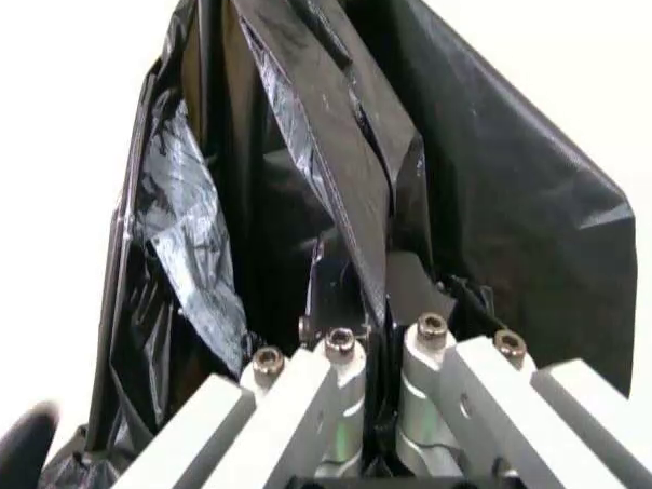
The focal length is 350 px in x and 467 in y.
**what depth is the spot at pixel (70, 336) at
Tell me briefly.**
I'd say 11.9 inches.

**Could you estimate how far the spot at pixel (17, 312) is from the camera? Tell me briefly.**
Close to 11.7 inches.

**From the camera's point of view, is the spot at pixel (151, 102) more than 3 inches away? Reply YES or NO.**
YES.

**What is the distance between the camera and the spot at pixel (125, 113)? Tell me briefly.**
I'd say 9.3 inches.

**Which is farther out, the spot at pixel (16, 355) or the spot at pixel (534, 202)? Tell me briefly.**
It's the spot at pixel (16, 355).

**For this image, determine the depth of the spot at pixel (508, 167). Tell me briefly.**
I'd estimate 7.5 inches.

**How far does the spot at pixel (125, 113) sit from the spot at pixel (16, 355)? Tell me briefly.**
8.8 inches

